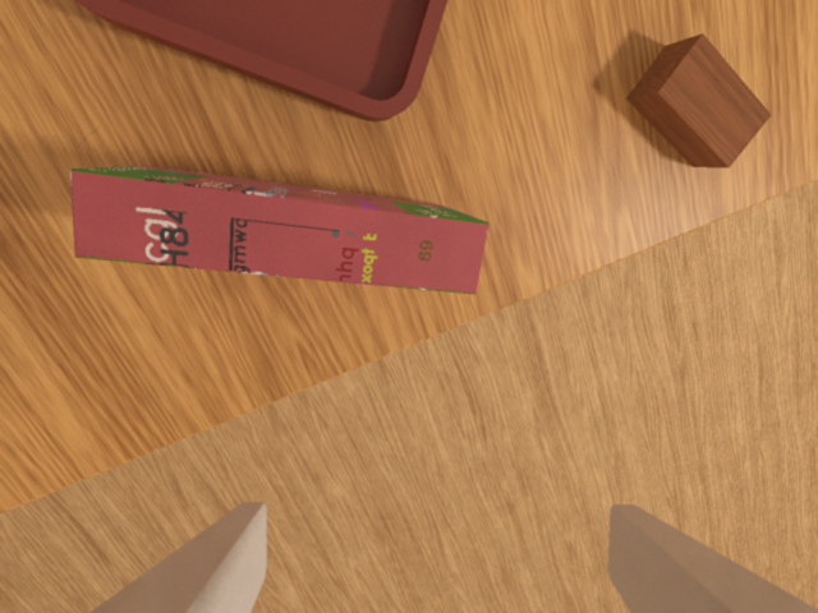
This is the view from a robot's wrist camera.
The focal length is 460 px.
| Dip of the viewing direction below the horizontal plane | 70 degrees |
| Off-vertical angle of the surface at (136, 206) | 90 degrees |
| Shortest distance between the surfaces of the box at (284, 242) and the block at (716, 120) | 13.4 centimeters |
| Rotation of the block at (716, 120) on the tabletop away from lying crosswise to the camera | 36 degrees |
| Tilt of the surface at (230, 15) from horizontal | 0 degrees |
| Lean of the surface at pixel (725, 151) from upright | 89 degrees |
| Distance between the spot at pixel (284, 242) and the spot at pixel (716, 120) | 26.2 centimeters |
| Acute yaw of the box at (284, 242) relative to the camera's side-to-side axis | 8 degrees |
